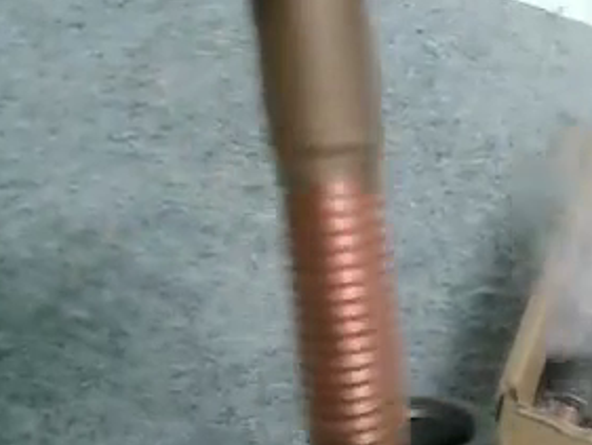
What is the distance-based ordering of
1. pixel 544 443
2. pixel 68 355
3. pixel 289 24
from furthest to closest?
pixel 68 355 → pixel 544 443 → pixel 289 24

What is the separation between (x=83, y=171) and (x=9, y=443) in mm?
124

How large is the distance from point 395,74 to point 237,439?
0.705 feet

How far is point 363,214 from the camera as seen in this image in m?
0.09

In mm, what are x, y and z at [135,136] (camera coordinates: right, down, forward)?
(-58, -31, 374)

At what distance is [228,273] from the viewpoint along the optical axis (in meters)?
0.31

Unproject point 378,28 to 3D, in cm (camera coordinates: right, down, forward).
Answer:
(3.9, -9.0, 45.5)

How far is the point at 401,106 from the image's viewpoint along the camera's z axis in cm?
40.0

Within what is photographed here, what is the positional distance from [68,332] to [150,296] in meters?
0.03

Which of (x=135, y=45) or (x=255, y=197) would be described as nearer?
(x=255, y=197)

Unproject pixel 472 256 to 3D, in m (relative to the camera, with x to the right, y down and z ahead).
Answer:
(0.060, 0.011, 0.320)

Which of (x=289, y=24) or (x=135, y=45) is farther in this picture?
(x=135, y=45)

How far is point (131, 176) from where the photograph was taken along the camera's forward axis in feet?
1.16

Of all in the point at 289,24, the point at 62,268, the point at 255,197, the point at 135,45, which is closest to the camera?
the point at 289,24

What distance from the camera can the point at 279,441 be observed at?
0.25 meters

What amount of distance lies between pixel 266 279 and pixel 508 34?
0.21 meters

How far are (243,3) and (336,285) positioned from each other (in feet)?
1.29

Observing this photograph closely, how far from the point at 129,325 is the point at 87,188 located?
0.07m

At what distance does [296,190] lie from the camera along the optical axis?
93 millimetres

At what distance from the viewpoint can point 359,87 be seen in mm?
92

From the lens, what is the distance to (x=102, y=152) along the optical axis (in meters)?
0.36

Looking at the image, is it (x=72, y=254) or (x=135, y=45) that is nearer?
(x=72, y=254)

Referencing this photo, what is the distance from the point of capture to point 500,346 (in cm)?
28.3
